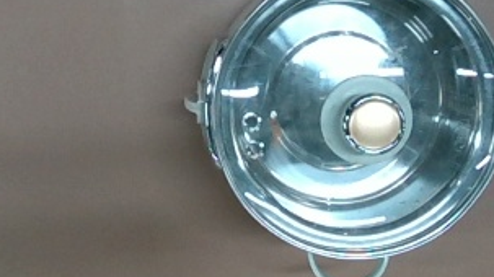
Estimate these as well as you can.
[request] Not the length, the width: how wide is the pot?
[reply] ~0.248 metres
